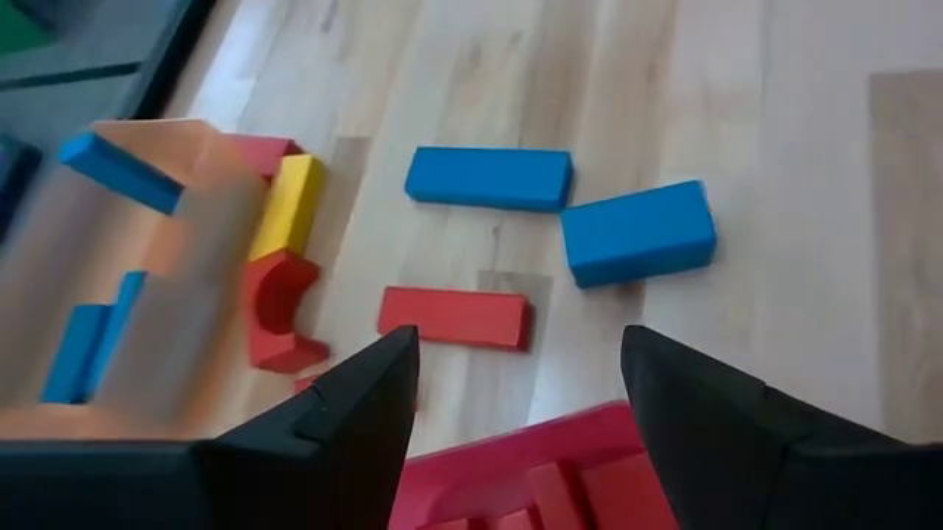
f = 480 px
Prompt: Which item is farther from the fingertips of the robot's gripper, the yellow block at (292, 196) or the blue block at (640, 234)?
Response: The yellow block.

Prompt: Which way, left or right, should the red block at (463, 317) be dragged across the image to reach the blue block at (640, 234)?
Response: Right.

